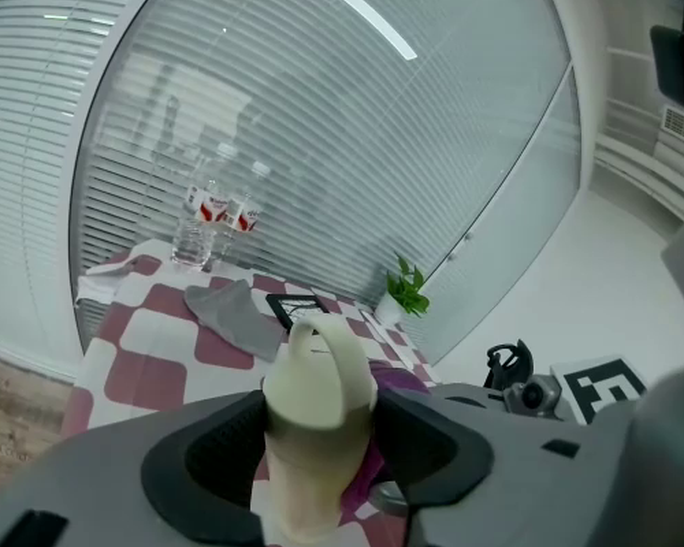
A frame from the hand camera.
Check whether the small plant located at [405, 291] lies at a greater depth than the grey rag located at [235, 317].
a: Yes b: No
a
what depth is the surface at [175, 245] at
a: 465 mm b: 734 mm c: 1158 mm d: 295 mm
d
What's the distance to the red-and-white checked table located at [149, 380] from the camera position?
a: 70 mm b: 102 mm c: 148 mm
c
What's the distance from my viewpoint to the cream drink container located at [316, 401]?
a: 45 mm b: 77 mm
b
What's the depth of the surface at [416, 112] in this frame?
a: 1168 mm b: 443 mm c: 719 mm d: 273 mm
b
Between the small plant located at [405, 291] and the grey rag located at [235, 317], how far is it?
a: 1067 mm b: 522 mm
b
